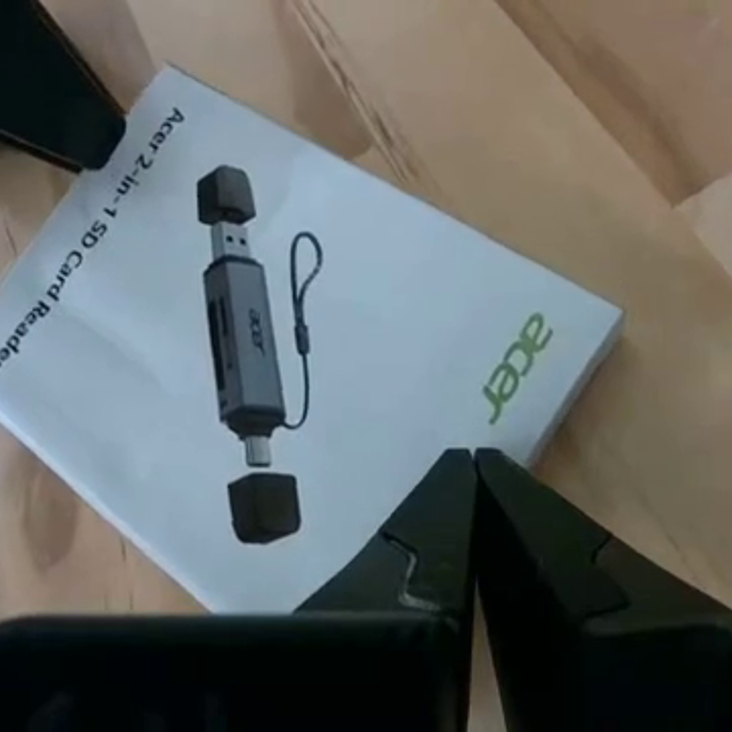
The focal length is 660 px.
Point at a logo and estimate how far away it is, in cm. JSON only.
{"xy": [515, 371], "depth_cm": 10.6}
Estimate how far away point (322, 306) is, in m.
0.119
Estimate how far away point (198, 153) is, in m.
0.136
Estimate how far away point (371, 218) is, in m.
0.121
